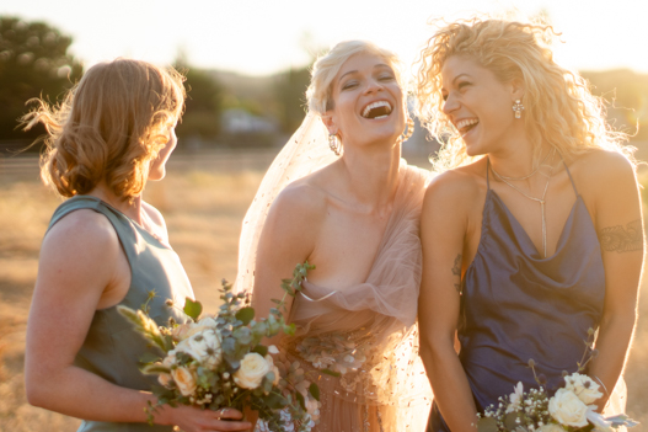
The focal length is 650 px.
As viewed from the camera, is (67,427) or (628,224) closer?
(628,224)

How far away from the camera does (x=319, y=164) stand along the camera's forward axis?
3449 millimetres

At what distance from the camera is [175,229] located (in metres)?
15.0

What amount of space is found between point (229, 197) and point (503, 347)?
17874mm

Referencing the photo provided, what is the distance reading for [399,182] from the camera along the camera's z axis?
3116 mm

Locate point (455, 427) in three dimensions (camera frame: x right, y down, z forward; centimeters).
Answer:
(53, 86, 258)

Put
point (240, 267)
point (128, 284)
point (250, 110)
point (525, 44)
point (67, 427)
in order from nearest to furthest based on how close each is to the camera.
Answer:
point (128, 284), point (525, 44), point (240, 267), point (67, 427), point (250, 110)

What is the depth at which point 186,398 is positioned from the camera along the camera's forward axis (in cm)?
216

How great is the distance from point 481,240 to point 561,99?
718 mm

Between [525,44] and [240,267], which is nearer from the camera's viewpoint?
[525,44]

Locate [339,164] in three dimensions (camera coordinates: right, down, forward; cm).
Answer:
(8, -24, 304)

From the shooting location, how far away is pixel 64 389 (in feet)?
7.15

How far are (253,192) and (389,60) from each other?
18.6 meters

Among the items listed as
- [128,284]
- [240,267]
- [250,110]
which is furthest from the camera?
[250,110]

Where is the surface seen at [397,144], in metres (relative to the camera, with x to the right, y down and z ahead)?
(0.34, -0.33, 3.01)

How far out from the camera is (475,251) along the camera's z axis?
8.97 feet

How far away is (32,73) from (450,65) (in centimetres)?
4641

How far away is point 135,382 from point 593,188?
196 centimetres

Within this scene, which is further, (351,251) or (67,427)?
(67,427)

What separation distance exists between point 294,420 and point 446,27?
176 centimetres

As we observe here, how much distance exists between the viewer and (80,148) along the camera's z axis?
238 centimetres

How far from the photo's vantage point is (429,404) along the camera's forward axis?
3.31 meters

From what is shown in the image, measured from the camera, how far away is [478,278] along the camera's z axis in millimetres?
2669
